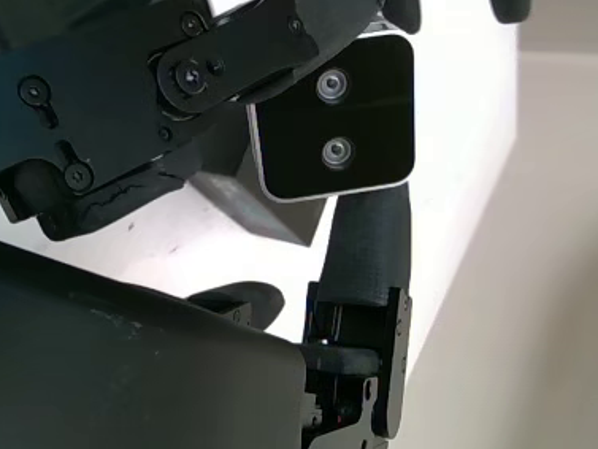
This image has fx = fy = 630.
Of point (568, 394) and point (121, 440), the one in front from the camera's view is point (121, 440).
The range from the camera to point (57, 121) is 7.7 cm.
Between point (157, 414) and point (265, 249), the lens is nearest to point (157, 414).
